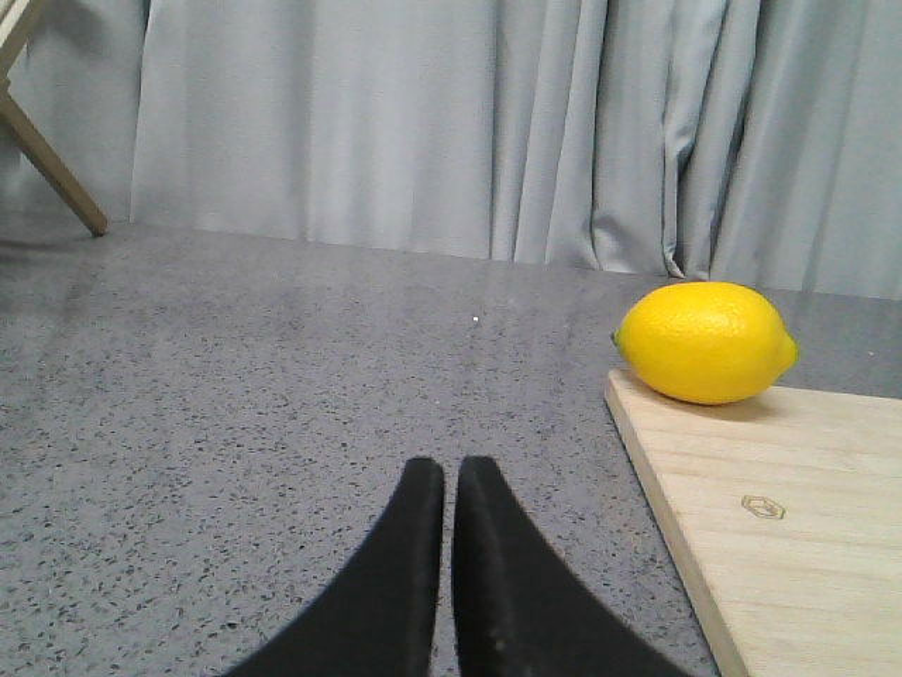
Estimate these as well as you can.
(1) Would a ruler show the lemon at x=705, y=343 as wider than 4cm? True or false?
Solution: True.
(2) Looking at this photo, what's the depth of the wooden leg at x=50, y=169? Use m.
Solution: 0.571m.
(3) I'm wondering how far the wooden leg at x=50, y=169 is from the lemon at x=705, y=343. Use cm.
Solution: 52.2cm.
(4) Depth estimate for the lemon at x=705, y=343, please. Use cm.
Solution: 35.5cm.
